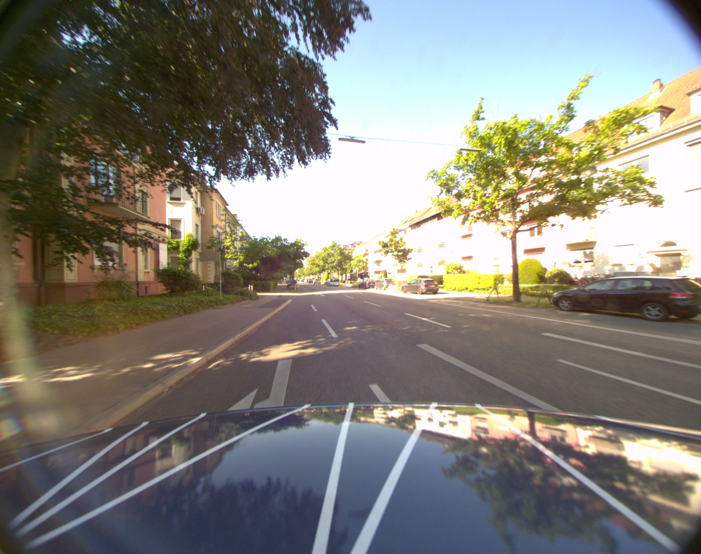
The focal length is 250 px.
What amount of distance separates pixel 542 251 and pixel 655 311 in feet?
59.7

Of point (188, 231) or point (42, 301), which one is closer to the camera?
point (42, 301)

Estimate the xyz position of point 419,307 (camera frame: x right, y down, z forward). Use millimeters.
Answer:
(3465, 1426, 12680)

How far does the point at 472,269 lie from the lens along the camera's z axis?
97.4 ft

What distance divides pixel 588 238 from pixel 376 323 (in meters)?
21.5

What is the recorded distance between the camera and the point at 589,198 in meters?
10.6

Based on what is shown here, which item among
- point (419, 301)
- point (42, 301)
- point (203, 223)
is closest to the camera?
point (42, 301)

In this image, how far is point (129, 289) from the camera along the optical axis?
10575 millimetres

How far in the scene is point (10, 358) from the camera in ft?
15.3

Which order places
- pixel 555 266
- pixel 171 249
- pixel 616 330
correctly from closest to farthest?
pixel 616 330 < pixel 555 266 < pixel 171 249

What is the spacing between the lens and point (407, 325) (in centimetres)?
820

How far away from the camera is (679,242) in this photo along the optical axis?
50.6 feet

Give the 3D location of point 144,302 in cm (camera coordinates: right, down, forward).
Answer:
(-967, 105, 1150)

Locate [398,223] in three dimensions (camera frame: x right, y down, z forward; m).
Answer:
(11.60, -13.86, 60.74)

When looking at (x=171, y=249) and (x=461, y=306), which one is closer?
(x=461, y=306)

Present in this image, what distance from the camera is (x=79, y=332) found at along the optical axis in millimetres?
6065

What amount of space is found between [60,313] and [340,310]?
9.81m

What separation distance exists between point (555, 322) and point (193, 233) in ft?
96.3

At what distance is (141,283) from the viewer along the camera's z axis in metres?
14.8

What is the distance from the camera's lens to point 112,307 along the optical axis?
365 inches

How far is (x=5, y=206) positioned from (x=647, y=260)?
29.7 metres

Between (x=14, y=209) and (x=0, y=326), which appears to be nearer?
(x=0, y=326)

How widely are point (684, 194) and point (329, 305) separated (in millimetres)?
23039
